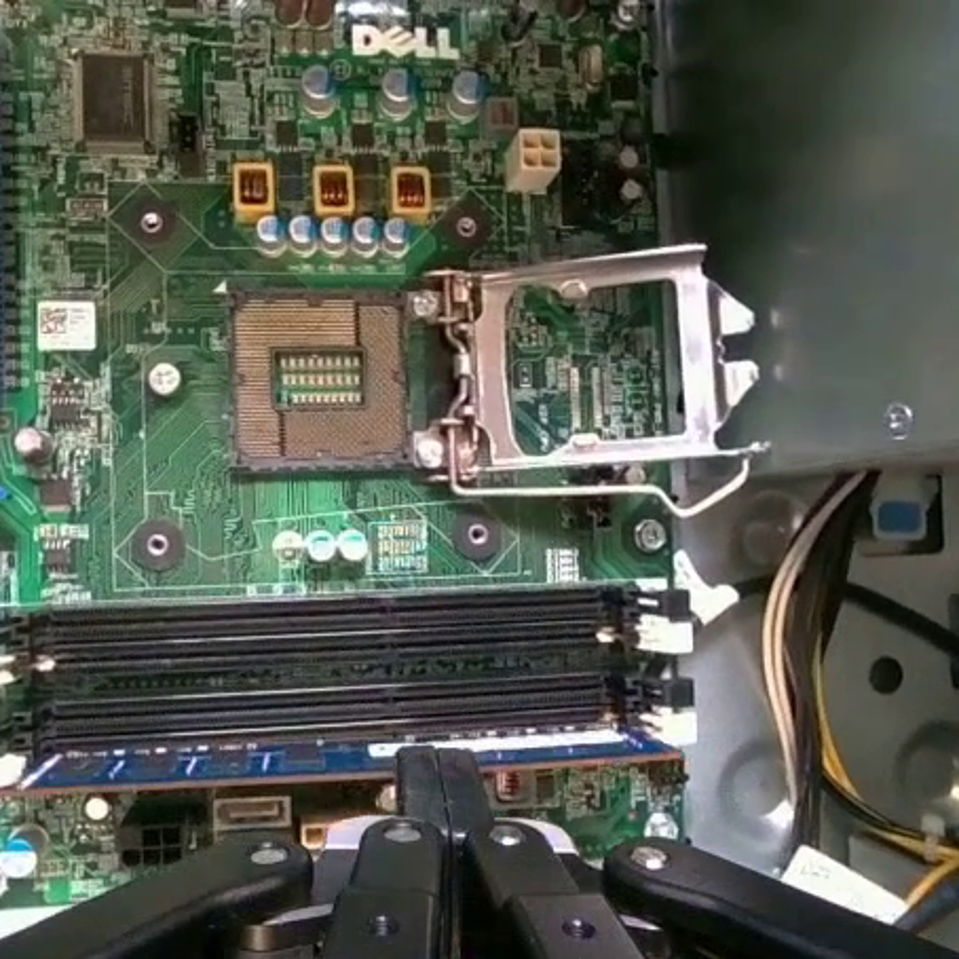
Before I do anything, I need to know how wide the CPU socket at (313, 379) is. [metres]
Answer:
0.040
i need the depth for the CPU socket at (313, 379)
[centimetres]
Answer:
19.6
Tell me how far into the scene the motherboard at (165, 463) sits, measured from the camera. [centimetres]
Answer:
19.3
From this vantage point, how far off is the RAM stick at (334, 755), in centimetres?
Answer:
18.3
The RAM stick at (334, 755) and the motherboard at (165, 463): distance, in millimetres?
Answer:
76
